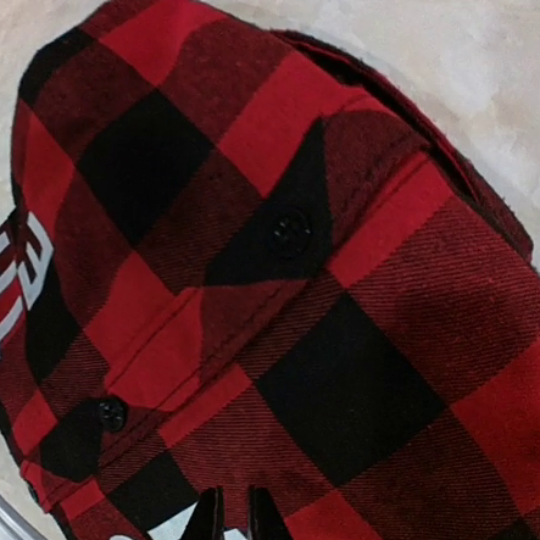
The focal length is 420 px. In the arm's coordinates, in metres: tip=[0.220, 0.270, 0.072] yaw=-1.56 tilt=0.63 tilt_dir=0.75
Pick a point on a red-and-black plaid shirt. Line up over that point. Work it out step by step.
Red-and-black plaid shirt: at (250, 279)
Going straight down, the gripper lands at: (267, 473)
Offset right in the picture ≈ -0.001 m
Offset up in the picture ≈ 0.056 m
Picture right, in the arm's axes = (cos(yaw), sin(yaw)) = (cos(-1.56), sin(-1.56)) = (0.011, -1.000)
Picture up, in the arm's axes = (-sin(yaw), cos(yaw)) = (1.000, 0.011)
Move = offset right × picture right + offset up × picture up = -0.001 × (0.011, -1.000) + 0.056 × (1.000, 0.011) = (0.056, 0.002) m
Goal = tip + move = (0.220, 0.270) + (0.056, 0.002) = (0.276, 0.272) m
Length of the move = √(0.056² + 0.002²) = 0.056 m
Already lined up (within 0.02 m)? 0.056 ≥ 0.02, so no
